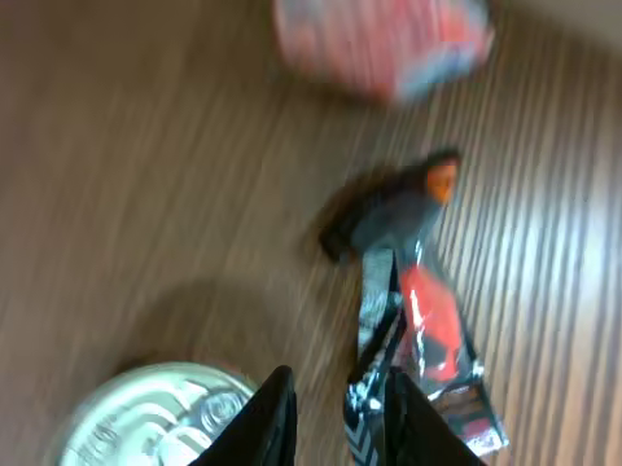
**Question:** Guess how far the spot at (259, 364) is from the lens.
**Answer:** 185 mm

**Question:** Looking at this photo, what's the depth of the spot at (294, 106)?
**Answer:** 203 mm

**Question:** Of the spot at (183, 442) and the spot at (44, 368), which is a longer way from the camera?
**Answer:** The spot at (44, 368)

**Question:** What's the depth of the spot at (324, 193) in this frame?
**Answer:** 200 mm

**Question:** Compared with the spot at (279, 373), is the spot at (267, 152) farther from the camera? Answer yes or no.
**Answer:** Yes

